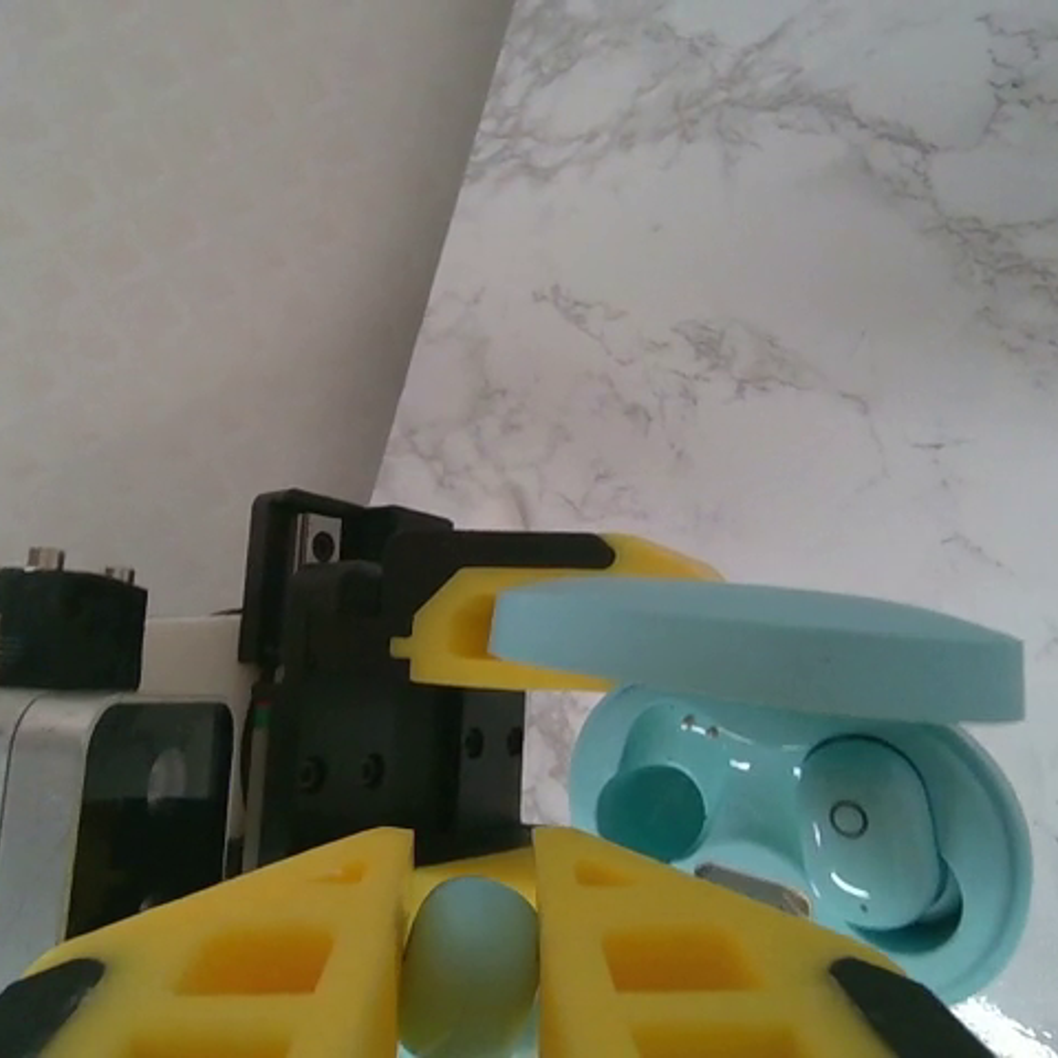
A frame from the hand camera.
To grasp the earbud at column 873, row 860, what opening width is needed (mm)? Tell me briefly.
Edge to edge, the earbud at column 873, row 860 spans 16 millimeters.
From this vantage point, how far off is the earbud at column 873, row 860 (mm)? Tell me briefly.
The distance from the camera to the earbud at column 873, row 860 is 103 millimeters.
